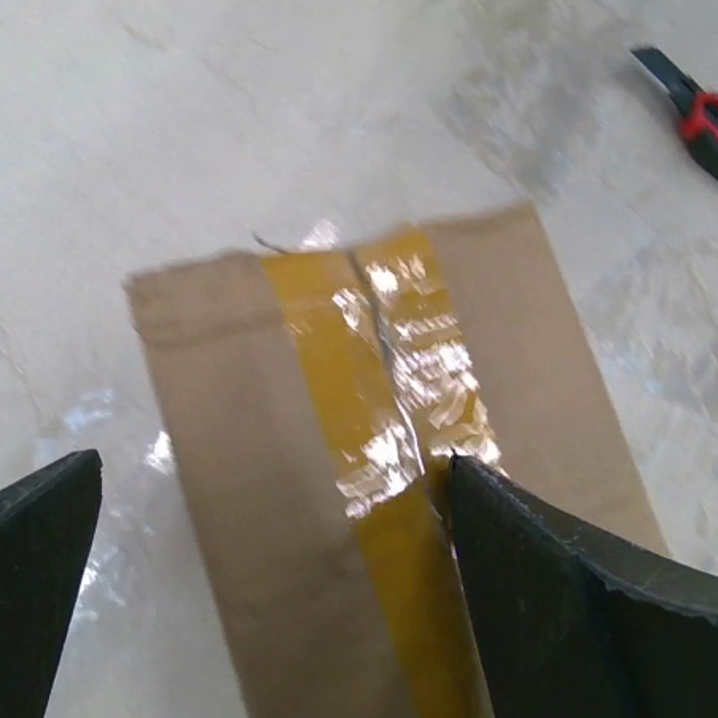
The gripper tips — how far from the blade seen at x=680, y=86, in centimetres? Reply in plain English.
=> The Euclidean distance from the gripper fingertips to the blade seen at x=680, y=86 is 34.1 cm.
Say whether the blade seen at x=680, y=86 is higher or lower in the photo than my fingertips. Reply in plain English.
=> In the photo, the blade seen at x=680, y=86 appears higher than the fingertips.
